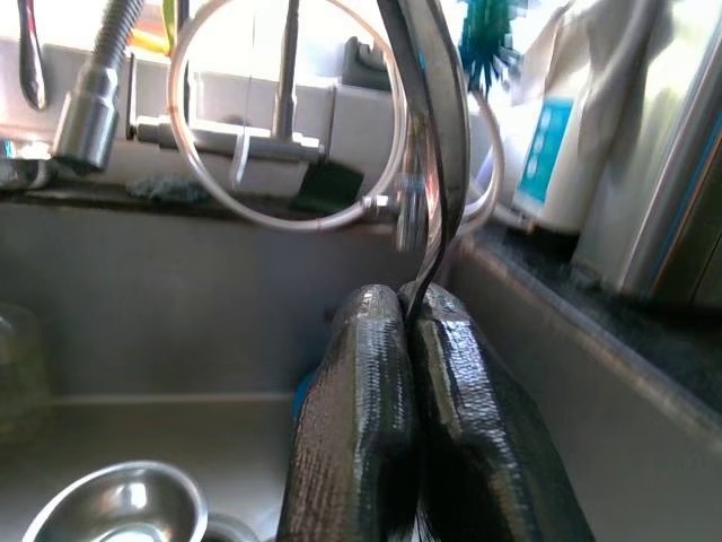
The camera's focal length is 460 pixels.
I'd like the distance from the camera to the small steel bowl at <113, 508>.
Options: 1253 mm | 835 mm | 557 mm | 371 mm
371 mm
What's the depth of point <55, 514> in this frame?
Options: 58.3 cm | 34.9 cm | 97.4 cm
34.9 cm
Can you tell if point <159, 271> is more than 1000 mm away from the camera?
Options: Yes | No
No
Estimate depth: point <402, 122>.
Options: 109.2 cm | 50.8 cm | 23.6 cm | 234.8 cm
50.8 cm
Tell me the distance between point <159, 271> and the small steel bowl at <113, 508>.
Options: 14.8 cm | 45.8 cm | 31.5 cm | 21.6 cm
21.6 cm
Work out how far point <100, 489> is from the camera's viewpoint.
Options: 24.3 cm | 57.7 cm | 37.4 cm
37.4 cm
